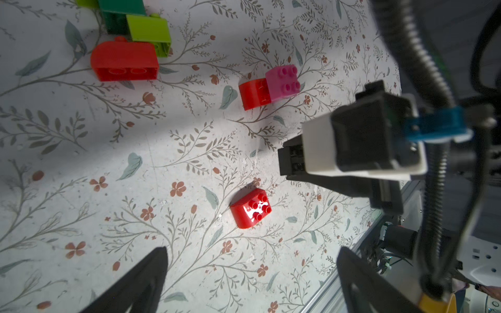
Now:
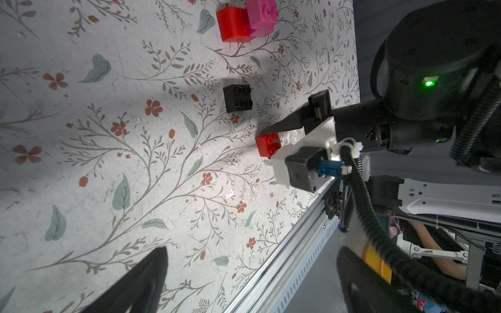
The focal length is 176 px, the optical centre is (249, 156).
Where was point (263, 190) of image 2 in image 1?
[287, 249]
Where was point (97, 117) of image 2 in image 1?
[130, 207]
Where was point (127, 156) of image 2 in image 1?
[154, 237]
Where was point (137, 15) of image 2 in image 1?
[166, 110]
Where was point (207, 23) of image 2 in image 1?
[230, 97]
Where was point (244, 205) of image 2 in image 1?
[265, 268]
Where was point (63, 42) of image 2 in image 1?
[106, 150]
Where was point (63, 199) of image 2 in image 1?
[100, 283]
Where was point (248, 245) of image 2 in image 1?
[269, 309]
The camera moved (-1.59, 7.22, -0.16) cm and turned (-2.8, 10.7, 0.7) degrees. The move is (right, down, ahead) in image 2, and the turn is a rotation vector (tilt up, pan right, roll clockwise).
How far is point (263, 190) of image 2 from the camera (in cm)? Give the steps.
Match in image 1: (287, 249)
Lens distortion: small, but non-square pixels can throw off triangulation
Depth ≈ 29.7 cm
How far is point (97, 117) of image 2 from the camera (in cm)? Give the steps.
Match in image 1: (130, 207)
Lens distortion: small
With the camera's turn undone = (130, 207) rotated by (2.8, -10.7, -0.7) degrees = (78, 207)
Parallax in y = 207 − 117 = 90 px
Pixels from centre = 207 − 156 = 51 px
Depth = (focal length × move down − pixels from centre × move ahead) / parallax = (176 × 7.22 − 51 × (-0.16)) / 90 = (1270.72 − (-8.16)) / 90 = 1278.88 / 90 = 14.2 cm
